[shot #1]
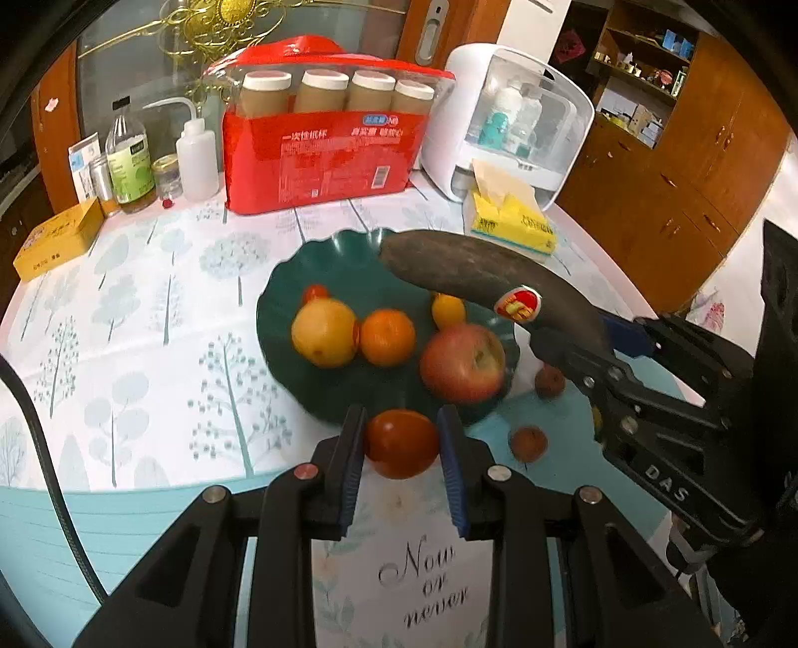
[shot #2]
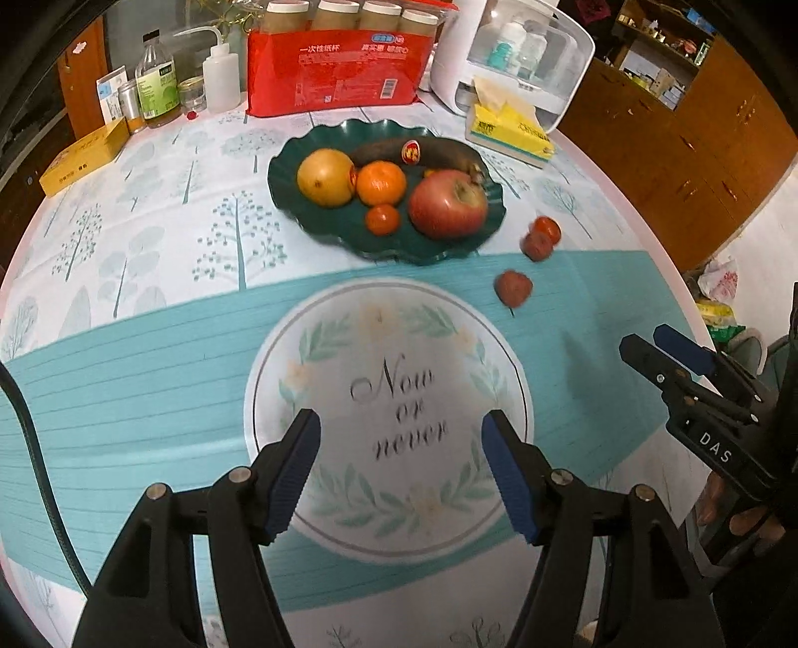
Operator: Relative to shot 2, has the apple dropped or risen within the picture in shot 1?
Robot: dropped
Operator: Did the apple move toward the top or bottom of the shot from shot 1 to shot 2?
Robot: top
